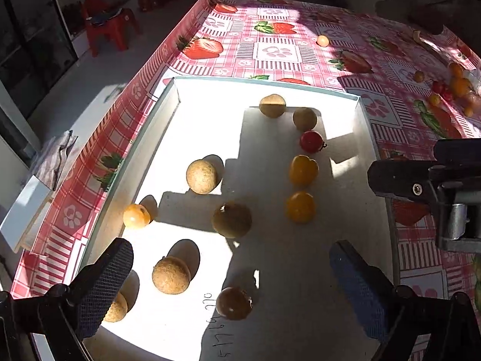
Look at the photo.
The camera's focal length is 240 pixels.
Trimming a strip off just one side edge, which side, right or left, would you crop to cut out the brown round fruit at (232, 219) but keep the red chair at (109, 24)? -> Right
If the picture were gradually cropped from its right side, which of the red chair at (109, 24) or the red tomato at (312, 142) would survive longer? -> The red chair
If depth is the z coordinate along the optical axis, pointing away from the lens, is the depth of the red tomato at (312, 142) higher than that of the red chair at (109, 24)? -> No
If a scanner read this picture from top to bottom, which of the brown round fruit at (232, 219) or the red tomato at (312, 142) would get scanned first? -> The red tomato
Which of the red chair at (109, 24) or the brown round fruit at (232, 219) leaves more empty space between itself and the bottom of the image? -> The red chair
